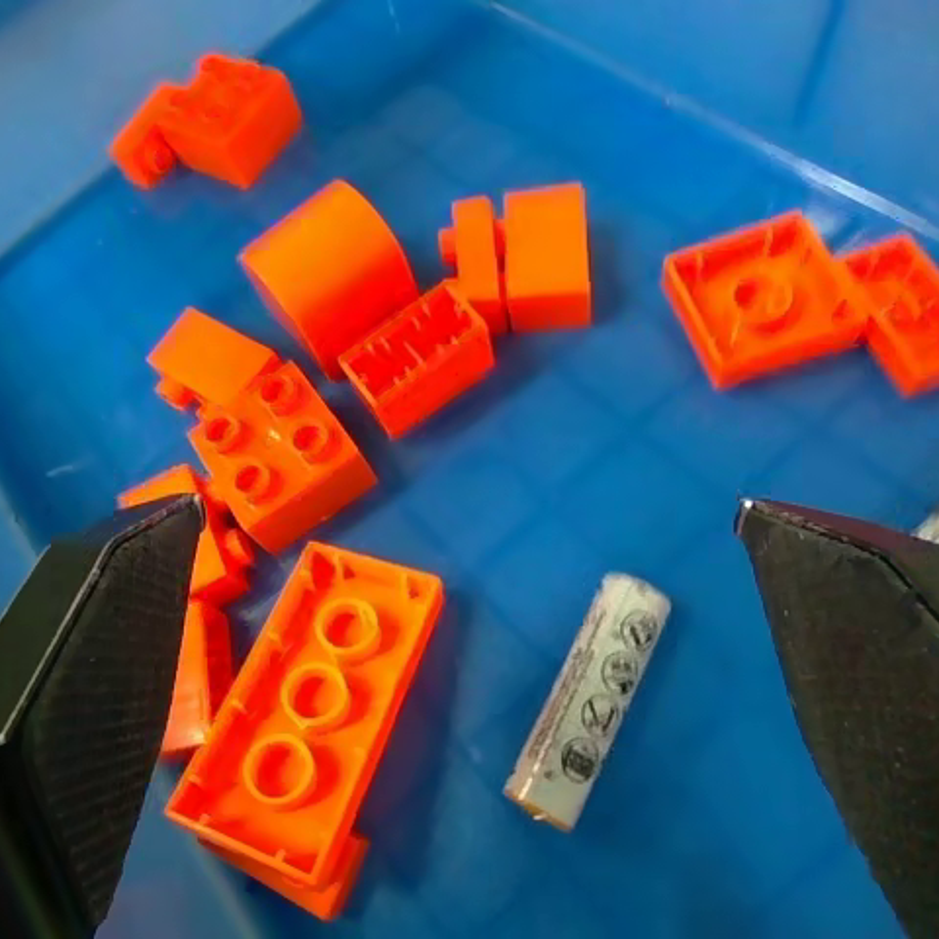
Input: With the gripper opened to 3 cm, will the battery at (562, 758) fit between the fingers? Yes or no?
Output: yes
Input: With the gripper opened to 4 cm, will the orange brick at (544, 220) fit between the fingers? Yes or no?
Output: yes
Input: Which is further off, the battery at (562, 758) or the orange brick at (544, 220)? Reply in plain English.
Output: The orange brick is further.
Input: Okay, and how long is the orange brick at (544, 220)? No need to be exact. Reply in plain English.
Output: About 3 cm, I think.
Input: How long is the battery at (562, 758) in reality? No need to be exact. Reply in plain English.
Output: I'd guess 5 cm.
